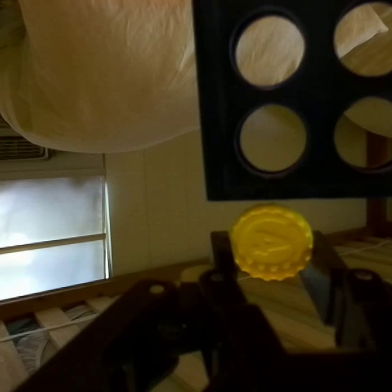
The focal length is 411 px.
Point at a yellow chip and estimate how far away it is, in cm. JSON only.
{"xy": [270, 242], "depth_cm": 15.7}
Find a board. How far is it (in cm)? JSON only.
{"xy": [321, 101], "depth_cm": 14.0}
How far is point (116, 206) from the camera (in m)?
1.290
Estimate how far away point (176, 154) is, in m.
1.377
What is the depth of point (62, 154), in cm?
118.6
